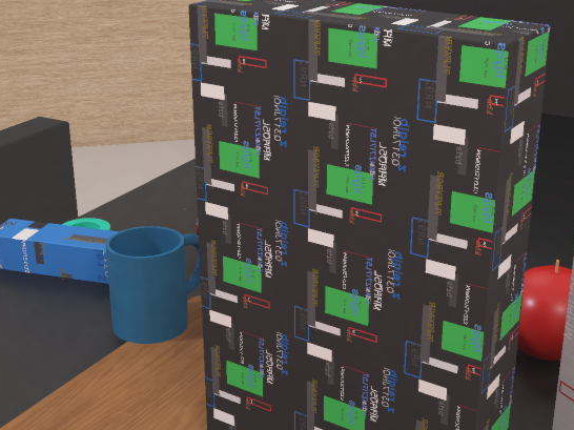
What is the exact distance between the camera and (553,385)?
736mm

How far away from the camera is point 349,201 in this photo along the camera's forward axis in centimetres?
52.8

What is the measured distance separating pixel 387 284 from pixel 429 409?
7.8 centimetres

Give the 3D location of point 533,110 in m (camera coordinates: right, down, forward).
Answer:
(0.129, -0.055, 0.497)

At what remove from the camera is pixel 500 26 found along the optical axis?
0.485m

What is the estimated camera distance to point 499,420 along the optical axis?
1.856ft

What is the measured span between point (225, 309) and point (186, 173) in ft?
1.926

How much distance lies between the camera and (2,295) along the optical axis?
34.62 inches

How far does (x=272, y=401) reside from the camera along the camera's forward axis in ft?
2.012

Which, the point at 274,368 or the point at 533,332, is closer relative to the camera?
the point at 274,368

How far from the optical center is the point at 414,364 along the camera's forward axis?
21.21 inches

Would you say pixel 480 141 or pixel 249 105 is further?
pixel 249 105

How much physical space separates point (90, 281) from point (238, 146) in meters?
0.392

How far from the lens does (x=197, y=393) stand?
72.7cm

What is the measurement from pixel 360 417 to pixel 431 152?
0.592 feet

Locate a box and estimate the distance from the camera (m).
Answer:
[49, 249], 0.905 m

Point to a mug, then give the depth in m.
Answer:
(149, 283), 0.776 m

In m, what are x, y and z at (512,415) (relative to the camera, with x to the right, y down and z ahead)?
(0.166, 0.148, 0.698)

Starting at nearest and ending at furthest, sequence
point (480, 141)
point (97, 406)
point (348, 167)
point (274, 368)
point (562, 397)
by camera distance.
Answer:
point (480, 141)
point (348, 167)
point (562, 397)
point (274, 368)
point (97, 406)
